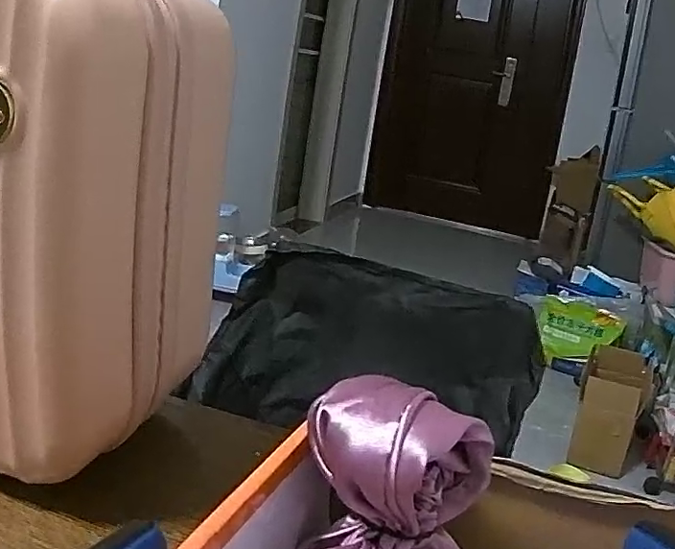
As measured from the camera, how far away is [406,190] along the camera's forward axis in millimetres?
4600

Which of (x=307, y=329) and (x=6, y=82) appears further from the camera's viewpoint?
(x=307, y=329)

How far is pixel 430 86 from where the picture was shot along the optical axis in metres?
4.370

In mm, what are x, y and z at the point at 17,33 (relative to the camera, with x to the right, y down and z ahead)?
(-117, -90, 234)

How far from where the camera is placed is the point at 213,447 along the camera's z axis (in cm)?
36.9

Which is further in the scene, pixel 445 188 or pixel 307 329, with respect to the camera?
pixel 445 188

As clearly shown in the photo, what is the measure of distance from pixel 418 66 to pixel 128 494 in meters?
4.317

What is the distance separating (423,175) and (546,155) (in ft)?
2.611

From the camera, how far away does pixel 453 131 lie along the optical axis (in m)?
4.404

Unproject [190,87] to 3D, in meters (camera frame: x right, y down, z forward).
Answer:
(-0.065, -0.083, 0.306)

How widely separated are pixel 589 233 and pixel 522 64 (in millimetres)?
1671

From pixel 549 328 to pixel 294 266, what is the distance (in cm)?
142.7

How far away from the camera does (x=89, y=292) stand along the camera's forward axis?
0.273 meters

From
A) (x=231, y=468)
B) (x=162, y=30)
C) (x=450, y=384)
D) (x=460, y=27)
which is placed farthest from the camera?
(x=460, y=27)

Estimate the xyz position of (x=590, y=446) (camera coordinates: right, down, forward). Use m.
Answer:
(0.674, 0.454, 1.795)

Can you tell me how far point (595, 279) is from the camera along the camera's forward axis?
2.506 m

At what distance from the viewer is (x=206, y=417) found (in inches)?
15.63

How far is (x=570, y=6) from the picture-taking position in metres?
3.980

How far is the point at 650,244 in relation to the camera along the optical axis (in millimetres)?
2294

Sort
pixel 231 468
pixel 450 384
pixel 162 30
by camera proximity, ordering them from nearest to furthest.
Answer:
pixel 162 30, pixel 231 468, pixel 450 384

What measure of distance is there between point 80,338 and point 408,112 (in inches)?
171.19

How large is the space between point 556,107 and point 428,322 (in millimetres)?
3520

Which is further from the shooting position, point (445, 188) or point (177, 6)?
point (445, 188)
